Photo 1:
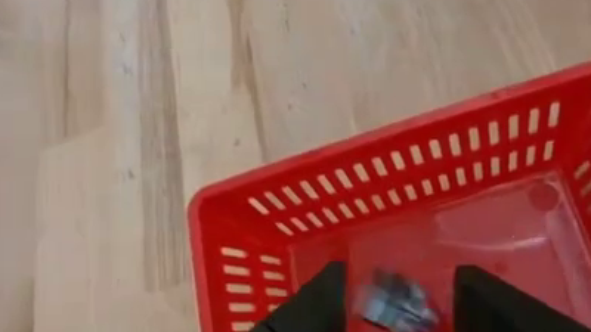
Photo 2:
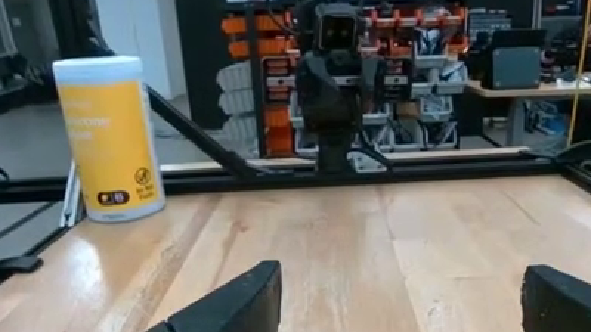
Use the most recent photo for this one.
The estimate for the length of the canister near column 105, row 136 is 18.7 centimeters.
